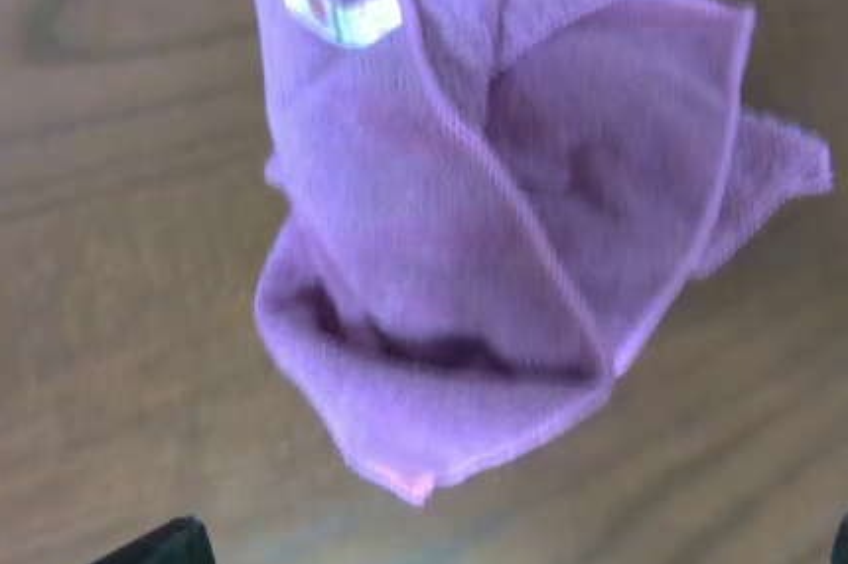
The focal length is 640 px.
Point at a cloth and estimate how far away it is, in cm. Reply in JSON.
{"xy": [499, 239], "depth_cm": 17.5}
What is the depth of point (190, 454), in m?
0.214
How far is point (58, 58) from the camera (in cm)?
23.2
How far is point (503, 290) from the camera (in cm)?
17.4
